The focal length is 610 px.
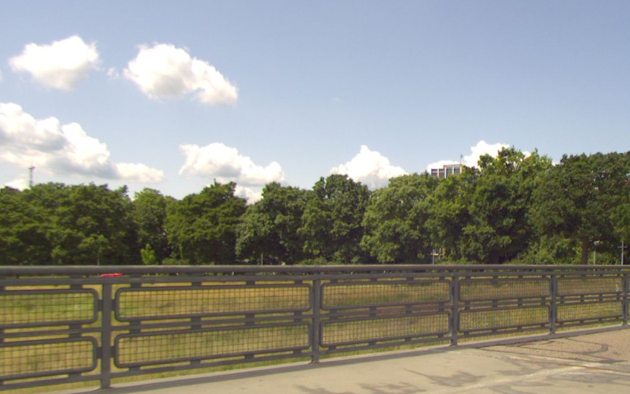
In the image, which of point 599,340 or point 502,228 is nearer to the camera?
point 599,340

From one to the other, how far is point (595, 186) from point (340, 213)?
37137 millimetres

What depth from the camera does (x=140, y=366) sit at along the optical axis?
30.1m

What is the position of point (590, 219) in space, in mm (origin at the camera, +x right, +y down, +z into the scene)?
(20875, 1540, 43993)

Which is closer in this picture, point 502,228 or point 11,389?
point 11,389

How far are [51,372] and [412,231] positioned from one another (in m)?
40.1

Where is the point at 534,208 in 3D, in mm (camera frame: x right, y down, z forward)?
(18335, 819, 49036)

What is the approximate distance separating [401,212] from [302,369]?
1931 inches

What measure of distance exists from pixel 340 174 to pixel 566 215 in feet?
122

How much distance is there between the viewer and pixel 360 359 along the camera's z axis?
14769mm

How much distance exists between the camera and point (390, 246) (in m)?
63.3

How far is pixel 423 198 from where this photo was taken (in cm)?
6492

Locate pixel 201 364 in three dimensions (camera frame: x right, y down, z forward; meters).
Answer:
(-5.01, 7.27, 27.89)

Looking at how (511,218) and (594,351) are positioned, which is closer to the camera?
(594,351)

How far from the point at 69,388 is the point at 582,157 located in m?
39.3

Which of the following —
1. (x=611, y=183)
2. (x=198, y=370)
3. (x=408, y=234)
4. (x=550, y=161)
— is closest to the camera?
(x=198, y=370)

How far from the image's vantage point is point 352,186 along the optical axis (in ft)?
254

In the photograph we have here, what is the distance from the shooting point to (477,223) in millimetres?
55491

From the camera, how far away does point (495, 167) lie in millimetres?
59676

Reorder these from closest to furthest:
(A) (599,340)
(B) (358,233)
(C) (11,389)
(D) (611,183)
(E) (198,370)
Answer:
1. (A) (599,340)
2. (E) (198,370)
3. (C) (11,389)
4. (D) (611,183)
5. (B) (358,233)

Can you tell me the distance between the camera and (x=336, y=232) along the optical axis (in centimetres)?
7438

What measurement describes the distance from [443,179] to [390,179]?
44.2ft

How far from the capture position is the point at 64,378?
3081 centimetres
